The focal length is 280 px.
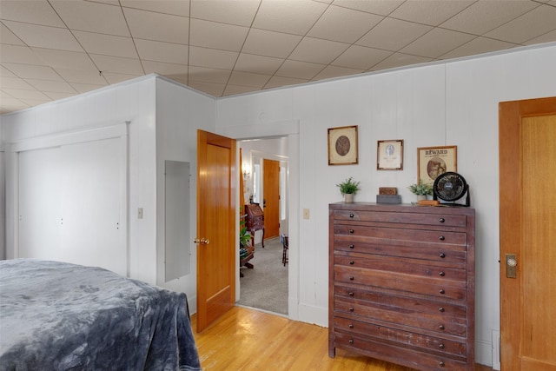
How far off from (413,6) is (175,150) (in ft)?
8.42

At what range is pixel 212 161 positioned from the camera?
3154mm

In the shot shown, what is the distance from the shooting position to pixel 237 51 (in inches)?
94.7

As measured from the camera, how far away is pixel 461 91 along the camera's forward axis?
2.50 meters

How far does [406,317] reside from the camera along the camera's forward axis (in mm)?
2254

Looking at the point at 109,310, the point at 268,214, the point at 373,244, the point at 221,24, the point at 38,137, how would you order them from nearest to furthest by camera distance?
the point at 109,310
the point at 221,24
the point at 373,244
the point at 38,137
the point at 268,214

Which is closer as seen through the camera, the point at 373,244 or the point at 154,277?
the point at 373,244

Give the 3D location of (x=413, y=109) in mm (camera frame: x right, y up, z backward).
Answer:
(1286, 720, -2684)

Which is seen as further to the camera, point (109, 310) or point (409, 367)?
point (409, 367)

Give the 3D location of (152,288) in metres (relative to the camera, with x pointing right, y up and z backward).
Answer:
(-0.88, -0.73, -1.99)

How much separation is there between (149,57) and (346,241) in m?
2.40

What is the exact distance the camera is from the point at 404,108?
2.72 m

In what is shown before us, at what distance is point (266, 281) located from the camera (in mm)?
4441

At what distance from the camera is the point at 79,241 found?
355 centimetres

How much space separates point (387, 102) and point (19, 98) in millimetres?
4628

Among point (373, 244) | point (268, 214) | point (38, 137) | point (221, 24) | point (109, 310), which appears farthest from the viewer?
point (268, 214)

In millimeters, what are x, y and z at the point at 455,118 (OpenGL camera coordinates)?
(1587, 597, -2518)

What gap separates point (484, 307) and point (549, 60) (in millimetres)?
2078

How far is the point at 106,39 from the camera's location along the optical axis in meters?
2.19

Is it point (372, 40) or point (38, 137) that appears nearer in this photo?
point (372, 40)

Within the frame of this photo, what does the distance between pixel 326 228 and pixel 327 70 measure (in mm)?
1633

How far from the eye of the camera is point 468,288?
2064 mm

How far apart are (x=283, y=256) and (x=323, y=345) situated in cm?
273
